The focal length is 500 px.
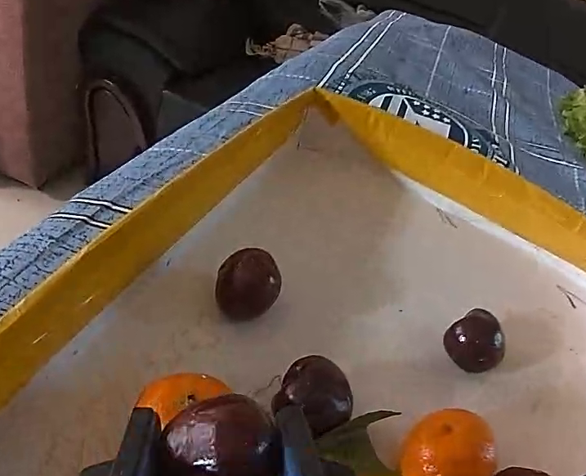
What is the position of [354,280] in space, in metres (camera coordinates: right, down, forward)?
(0.030, 0.020, 0.241)

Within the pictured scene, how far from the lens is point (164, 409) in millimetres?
137

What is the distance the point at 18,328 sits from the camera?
137 millimetres

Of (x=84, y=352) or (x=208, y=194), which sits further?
(x=208, y=194)

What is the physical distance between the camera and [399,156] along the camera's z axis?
311 millimetres

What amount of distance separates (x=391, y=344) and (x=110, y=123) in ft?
4.229

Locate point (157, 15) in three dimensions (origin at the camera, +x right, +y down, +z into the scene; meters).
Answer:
(-0.338, -0.599, 1.211)

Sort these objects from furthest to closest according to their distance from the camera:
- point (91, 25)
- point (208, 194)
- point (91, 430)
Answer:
1. point (91, 25)
2. point (208, 194)
3. point (91, 430)

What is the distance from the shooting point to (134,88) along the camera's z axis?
1.223m

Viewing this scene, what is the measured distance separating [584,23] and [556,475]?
1532 millimetres

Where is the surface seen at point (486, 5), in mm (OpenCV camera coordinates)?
(603, -707, 1331)

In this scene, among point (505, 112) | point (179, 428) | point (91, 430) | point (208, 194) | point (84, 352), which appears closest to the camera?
point (179, 428)

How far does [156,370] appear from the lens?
6.94 inches

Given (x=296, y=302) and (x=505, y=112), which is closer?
(x=296, y=302)

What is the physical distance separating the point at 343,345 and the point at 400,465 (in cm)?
6.1

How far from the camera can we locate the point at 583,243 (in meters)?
0.280

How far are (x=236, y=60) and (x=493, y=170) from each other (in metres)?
1.175

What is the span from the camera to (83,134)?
1.402m

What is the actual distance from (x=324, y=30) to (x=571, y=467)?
1.404 m

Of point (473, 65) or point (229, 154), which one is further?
point (473, 65)

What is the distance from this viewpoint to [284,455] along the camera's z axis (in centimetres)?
9.8

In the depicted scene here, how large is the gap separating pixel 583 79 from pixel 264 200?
1445 mm

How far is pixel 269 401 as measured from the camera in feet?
0.589
